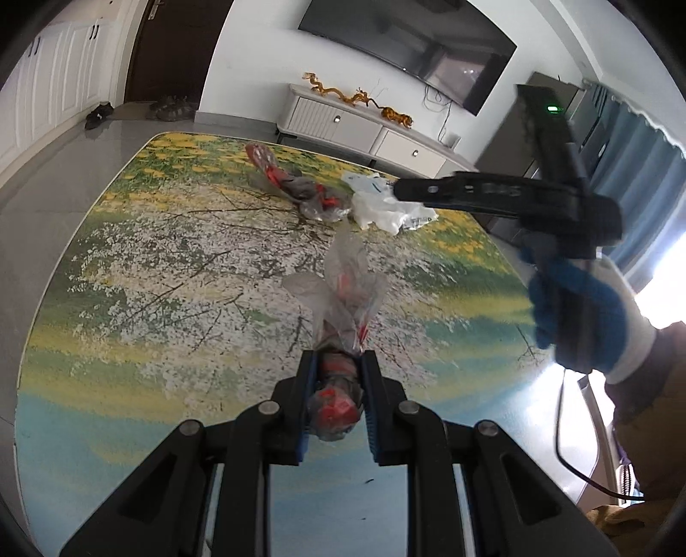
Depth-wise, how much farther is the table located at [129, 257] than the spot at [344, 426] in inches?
2.3 inches
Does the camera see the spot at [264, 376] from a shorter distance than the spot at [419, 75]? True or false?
True
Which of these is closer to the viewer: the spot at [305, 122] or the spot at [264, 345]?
The spot at [264, 345]
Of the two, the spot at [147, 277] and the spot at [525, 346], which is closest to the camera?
The spot at [147, 277]
